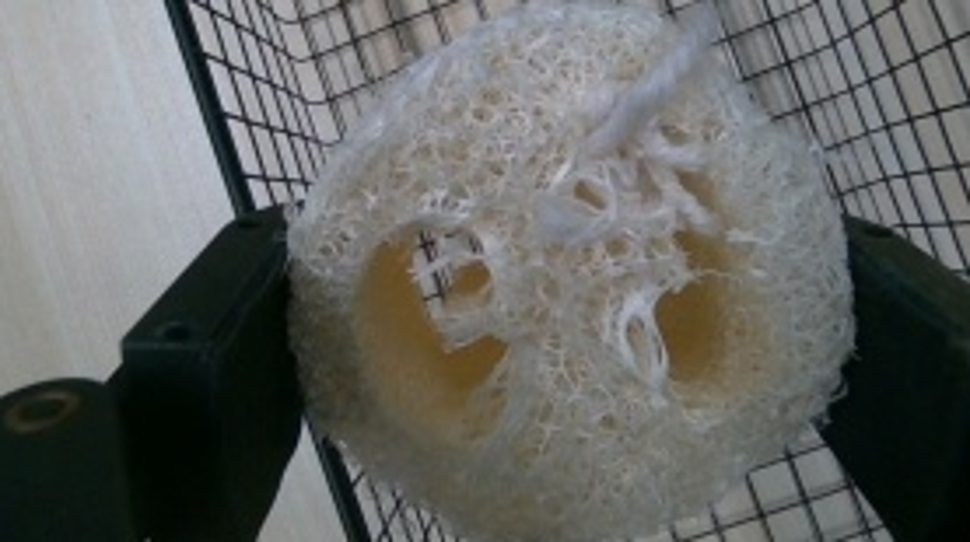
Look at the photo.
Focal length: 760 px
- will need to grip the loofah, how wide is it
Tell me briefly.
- My estimate is 5.2 cm.
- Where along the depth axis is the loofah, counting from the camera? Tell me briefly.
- The loofah sits about 6.8 cm away.
